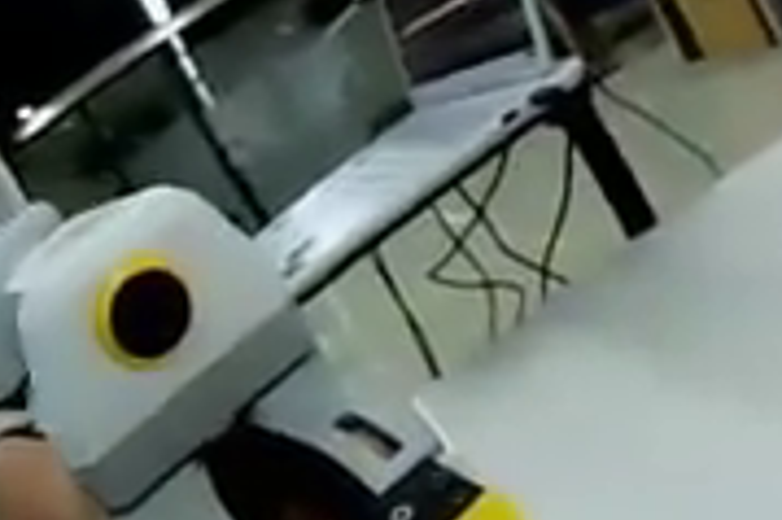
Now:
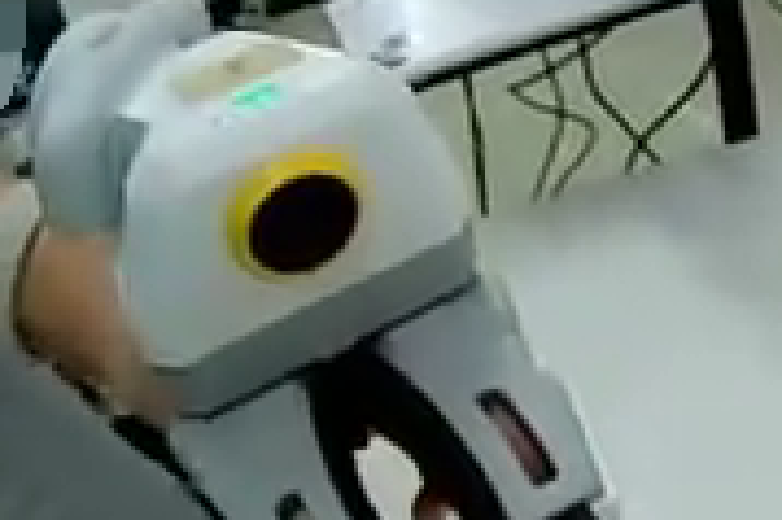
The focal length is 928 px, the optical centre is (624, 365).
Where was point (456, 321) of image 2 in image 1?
[309, 378]
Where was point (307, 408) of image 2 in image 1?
[209, 481]
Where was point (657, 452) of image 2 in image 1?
[617, 504]
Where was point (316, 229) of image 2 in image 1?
[162, 318]
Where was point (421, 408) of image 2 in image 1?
[298, 451]
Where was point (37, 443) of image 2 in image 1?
out of view
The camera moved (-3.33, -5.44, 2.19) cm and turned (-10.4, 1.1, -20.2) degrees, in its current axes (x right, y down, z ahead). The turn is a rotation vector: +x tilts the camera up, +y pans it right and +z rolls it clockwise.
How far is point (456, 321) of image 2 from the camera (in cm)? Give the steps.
Same point in image 1: (309, 378)
Lens distortion: too large to triangulate
Depth by eye ≈ 18.6 cm
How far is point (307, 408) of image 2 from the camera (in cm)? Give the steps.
Same point in image 1: (209, 481)
Lens distortion: too large to triangulate
Depth by eye ≈ 17.5 cm
